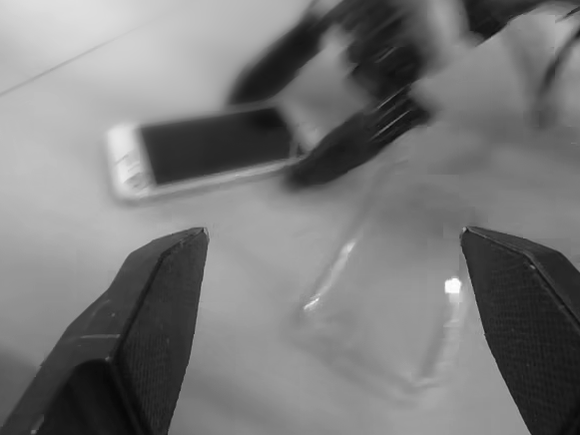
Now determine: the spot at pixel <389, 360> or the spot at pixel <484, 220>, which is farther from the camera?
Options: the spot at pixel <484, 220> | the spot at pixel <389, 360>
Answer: the spot at pixel <484, 220>
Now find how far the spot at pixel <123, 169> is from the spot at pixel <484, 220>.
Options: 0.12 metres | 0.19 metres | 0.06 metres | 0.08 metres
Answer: 0.19 metres
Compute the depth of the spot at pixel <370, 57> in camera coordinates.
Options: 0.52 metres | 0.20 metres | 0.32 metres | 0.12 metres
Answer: 0.20 metres
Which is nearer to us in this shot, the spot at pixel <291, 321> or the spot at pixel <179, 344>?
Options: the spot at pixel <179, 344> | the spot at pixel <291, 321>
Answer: the spot at pixel <179, 344>
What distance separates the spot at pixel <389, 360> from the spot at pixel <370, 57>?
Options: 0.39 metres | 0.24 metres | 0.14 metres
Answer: 0.14 metres
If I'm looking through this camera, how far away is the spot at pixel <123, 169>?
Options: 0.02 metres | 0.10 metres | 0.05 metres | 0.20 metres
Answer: 0.20 metres
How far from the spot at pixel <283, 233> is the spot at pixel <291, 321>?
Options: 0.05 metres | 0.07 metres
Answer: 0.05 metres
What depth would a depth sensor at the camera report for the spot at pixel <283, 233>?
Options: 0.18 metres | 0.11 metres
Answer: 0.18 metres
